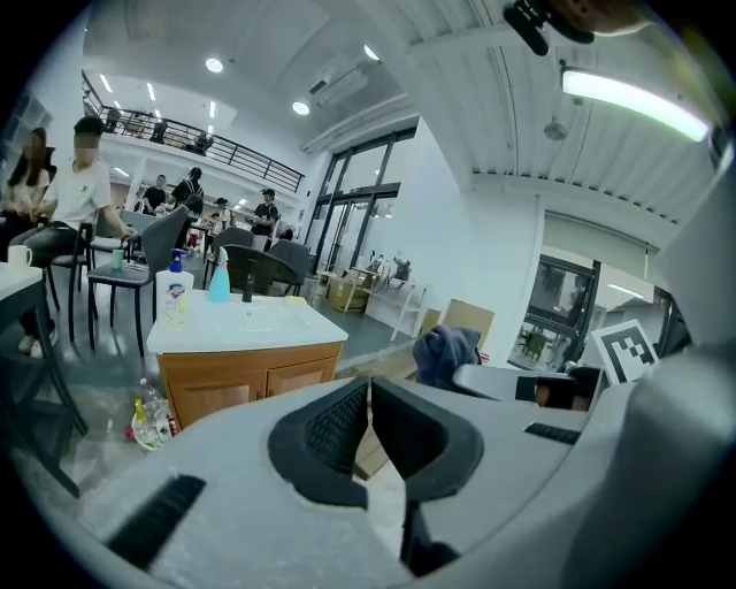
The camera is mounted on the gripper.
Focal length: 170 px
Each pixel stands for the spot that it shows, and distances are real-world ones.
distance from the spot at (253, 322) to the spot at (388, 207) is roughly 3.80 meters
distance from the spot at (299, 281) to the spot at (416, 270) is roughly 1.80 meters
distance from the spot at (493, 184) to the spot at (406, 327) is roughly 2.45 meters
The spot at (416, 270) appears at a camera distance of 2.69 meters.
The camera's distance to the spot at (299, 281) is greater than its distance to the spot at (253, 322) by 1.18 meters.
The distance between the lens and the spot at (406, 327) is 2.48 meters.
